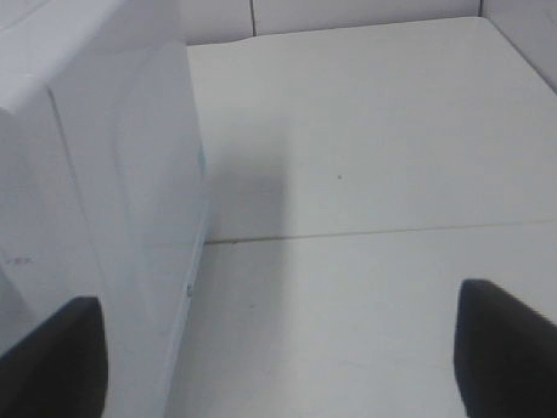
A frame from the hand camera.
**Depth estimate for pixel (242, 139), please. Tell me briefly.**
Along the camera's viewing axis, pixel (242, 139) is 65.3 cm out.

**Depth difference? pixel (328, 162) vs. pixel (183, 338). Tell me briefly.**
Pixel (328, 162) is more remote from the camera than pixel (183, 338) by 17.8 cm.

**Distance from camera: which is greater, pixel (345, 365) or pixel (299, 89)? Tell me briefly.**
Given pixel (345, 365) and pixel (299, 89), the farther one from the lens is pixel (299, 89).

**what is distance of pixel (310, 351) to the camera
Tell me briefly.**
Pixel (310, 351) sits 40.2 cm from the camera.

**what's the real distance pixel (328, 162) to pixel (512, 318)
Tell me briefly.**
Straight-line distance, pixel (328, 162) to pixel (512, 318): 50.2 cm.

